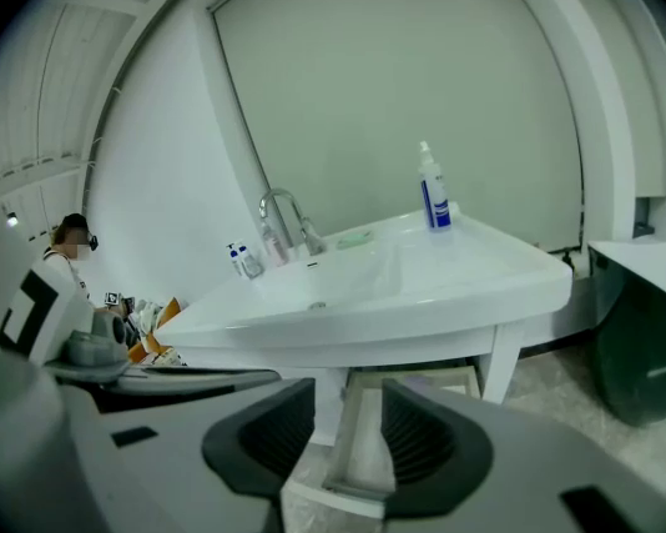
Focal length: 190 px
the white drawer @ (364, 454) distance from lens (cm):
25.2
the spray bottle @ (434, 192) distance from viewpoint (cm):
43.2
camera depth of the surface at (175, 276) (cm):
113.9
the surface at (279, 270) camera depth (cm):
70.3
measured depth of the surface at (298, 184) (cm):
84.8
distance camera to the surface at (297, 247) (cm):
75.6
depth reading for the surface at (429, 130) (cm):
61.4
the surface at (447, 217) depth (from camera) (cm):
44.8
